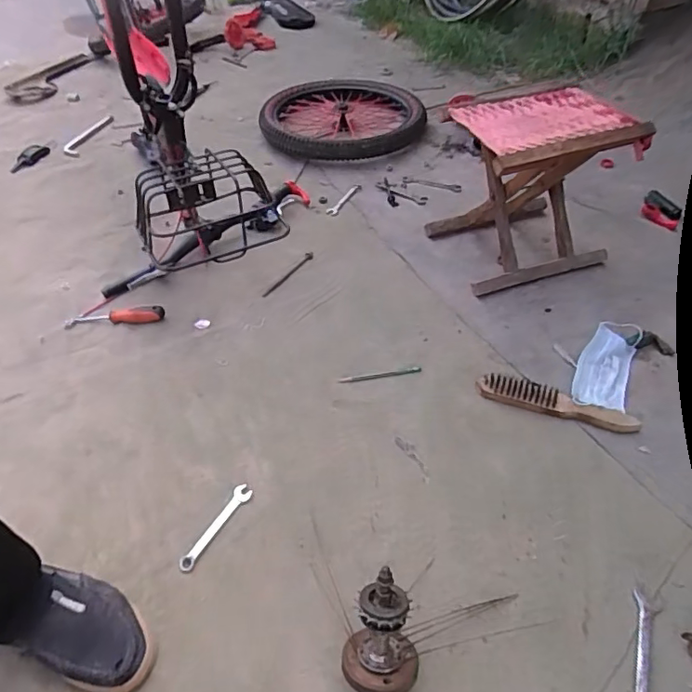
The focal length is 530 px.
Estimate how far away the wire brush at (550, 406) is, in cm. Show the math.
Edge pixels: (477, 380), (640, 424)
Physical span parallel to the image plane: about 27.8 cm
Span in pixels = sqrt((640 - 477)^2 + (424 - 380)^2) = 169 px
Depth = focal length * physical span / span in pixels = 530 * 27.8 / 169 = 87.2 cm
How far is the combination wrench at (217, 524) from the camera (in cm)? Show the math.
Edge pixels: (248, 487), (180, 569)
Physical span parallel to the image plane: about 15.6 cm
Span in pixels = sqrt((248 - 180)^2 + (569 - 487)^2) = 107 px
Depth = focal length * physical span / span in pixels = 530 * 15.6 / 107 = 77.3 cm
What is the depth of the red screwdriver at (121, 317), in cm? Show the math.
Edge pixels: (67, 322), (165, 315)
Physical span parallel to the image plane: about 19.6 cm
Span in pixels = sqrt((165 - 67)^2 + (322 - 315)^2) = 98 px
Depth = focal length * physical span / span in pixels = 530 * 19.6 / 98 = 106.0 cm
